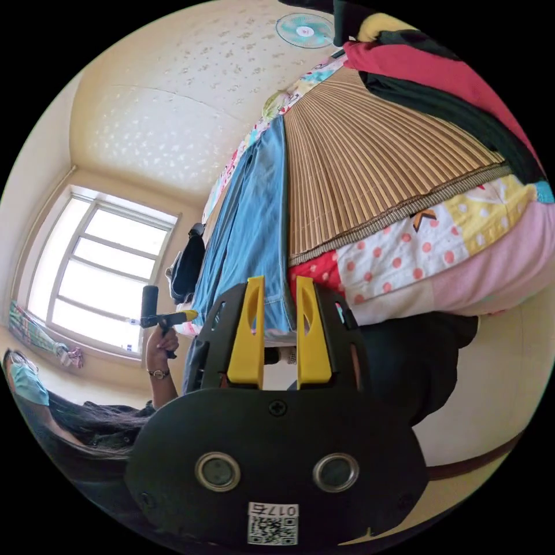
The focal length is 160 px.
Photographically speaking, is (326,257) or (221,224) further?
(221,224)

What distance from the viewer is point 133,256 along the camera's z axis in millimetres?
1571

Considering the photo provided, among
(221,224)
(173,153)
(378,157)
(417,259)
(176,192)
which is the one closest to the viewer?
(417,259)

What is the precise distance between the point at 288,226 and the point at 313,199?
54mm

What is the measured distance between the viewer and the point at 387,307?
122mm

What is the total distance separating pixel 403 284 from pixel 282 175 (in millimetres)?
292

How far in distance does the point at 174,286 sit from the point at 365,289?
0.861 m

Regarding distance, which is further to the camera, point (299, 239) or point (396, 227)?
point (299, 239)

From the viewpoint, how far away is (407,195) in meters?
0.105

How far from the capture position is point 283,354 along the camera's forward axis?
0.873 metres

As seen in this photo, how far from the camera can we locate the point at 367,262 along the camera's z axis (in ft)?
0.431

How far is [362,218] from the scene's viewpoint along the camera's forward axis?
141 mm

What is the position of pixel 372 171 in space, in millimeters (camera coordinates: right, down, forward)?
(108, -127, 139)

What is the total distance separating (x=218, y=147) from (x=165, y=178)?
874 millimetres

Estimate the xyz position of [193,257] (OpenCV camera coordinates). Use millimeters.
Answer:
(-458, -139, 803)

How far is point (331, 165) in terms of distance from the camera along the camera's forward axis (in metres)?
0.198

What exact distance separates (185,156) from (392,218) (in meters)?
2.121

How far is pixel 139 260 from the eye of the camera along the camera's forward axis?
1623mm

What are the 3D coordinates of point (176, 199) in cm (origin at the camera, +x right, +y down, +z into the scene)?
(-143.7, -117.9, 184.4)

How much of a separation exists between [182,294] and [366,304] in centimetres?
84.7

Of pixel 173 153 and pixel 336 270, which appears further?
pixel 173 153

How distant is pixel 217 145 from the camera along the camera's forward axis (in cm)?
123.6

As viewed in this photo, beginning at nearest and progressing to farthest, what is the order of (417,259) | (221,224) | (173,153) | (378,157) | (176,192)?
1. (417,259)
2. (378,157)
3. (221,224)
4. (173,153)
5. (176,192)
